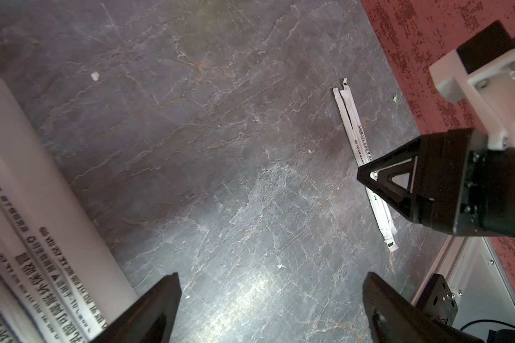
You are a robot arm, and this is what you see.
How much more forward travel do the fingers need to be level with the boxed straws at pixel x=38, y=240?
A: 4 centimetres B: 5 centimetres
A
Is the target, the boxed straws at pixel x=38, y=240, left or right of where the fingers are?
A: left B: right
A
